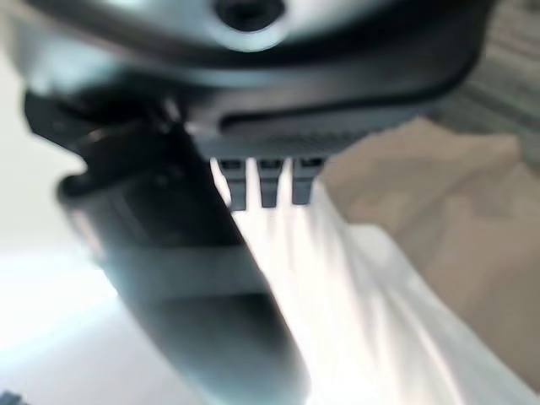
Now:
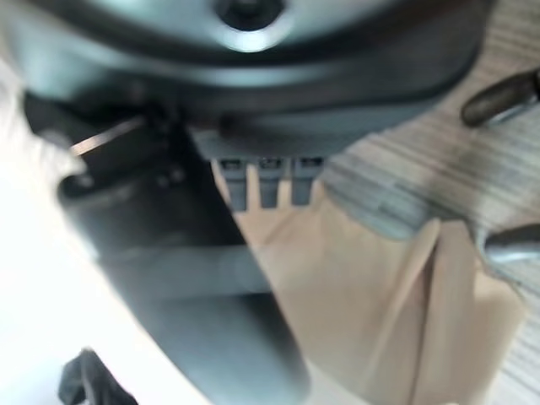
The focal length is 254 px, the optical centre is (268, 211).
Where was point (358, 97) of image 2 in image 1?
on the gripper
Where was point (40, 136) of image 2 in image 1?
on the gripper
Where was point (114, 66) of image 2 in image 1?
on the gripper
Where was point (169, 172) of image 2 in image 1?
on the gripper
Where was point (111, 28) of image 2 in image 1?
on the gripper
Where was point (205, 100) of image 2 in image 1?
on the gripper
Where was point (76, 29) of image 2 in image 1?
on the gripper
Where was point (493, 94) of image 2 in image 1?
out of view
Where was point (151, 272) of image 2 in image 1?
moved
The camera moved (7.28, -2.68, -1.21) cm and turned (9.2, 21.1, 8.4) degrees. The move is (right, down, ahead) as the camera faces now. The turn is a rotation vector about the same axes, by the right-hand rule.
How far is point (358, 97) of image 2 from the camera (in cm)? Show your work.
In image 1: it moves with the camera, so can't triangulate
Depth ~ 6.8 cm
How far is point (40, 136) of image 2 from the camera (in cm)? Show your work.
In image 1: it moves with the camera, so can't triangulate
Depth ~ 6.1 cm
